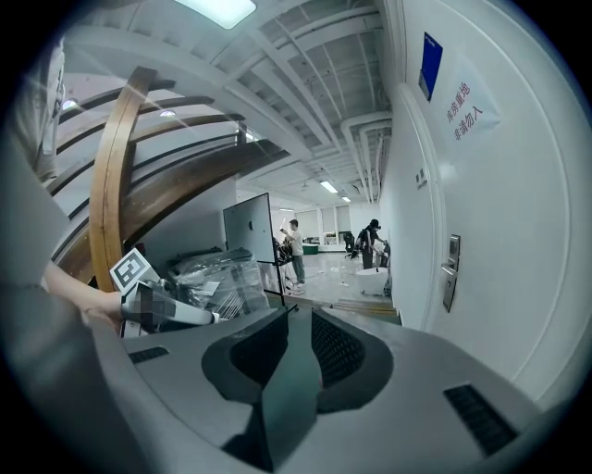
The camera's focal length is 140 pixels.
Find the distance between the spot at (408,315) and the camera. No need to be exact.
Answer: Its depth is about 105 centimetres.
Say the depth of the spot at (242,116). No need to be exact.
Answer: Looks like 103 centimetres.
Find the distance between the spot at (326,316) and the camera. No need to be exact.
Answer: Approximately 9 centimetres.
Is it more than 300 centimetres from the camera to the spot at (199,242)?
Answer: Nope.
